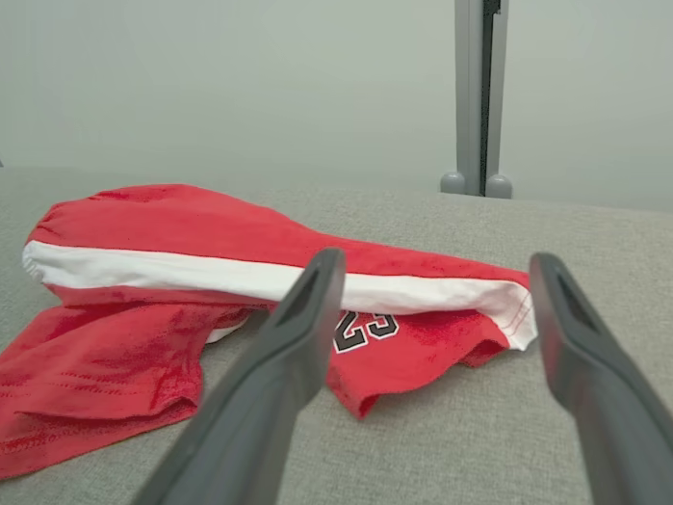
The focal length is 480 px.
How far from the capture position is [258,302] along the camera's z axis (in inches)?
10.23

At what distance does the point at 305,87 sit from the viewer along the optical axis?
0.72 m

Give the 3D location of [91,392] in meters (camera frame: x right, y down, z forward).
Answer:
(-0.112, 0.065, 0.250)

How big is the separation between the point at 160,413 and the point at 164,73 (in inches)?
27.17

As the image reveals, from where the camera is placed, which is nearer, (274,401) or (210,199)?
(274,401)

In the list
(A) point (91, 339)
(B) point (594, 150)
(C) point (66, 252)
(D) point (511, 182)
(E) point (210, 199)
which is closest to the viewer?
(A) point (91, 339)

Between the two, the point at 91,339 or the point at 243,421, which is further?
the point at 91,339

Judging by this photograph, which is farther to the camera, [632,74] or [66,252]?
[632,74]

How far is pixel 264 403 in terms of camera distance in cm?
7.5

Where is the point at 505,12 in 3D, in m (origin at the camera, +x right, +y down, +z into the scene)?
(0.206, -0.300, 0.543)

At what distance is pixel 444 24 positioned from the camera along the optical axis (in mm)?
585

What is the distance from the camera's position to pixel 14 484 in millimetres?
246

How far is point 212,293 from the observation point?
0.26 m

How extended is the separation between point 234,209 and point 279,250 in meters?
0.05

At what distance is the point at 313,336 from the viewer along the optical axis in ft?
0.28

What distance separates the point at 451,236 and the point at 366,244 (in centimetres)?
10.5

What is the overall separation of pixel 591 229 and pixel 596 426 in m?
0.32

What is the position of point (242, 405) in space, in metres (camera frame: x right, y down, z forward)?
(-0.013, 0.022, 0.074)

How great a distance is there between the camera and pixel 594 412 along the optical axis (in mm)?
64

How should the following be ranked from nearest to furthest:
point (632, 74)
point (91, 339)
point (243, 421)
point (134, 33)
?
point (243, 421), point (91, 339), point (632, 74), point (134, 33)

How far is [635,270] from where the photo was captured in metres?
0.29

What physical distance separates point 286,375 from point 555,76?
24.11 inches

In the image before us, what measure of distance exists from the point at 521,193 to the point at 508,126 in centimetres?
10.7
